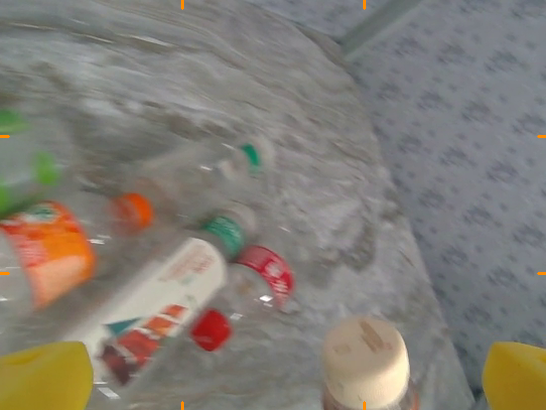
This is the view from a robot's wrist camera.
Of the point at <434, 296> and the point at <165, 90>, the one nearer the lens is the point at <165, 90>.
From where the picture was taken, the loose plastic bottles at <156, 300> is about ten inches away.
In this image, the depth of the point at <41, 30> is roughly thirteen inches.
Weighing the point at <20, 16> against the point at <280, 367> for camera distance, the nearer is the point at <20, 16>.
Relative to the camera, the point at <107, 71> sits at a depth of fifteen inches.
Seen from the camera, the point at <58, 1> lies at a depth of fourteen inches.
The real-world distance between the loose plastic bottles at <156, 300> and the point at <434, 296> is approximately twenty-three inches.
